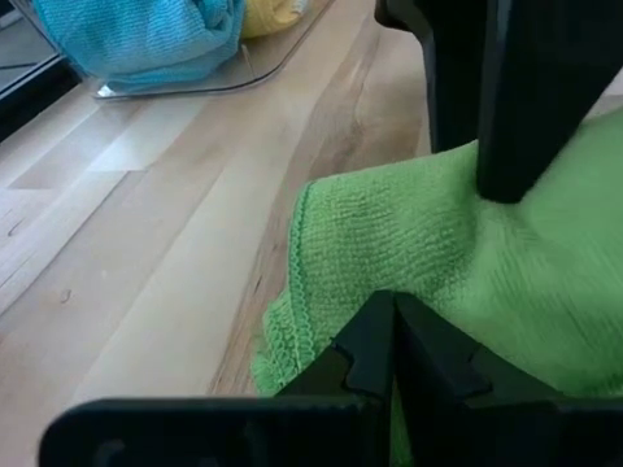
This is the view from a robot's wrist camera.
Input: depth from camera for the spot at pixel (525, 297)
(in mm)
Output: approx. 87 millimetres
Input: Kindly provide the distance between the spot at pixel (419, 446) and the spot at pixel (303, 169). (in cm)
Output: approx. 12.9 centimetres
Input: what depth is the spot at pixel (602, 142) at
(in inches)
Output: approx. 3.5 inches
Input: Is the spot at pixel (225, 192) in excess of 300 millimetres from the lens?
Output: no
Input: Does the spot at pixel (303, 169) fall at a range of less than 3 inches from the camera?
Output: no
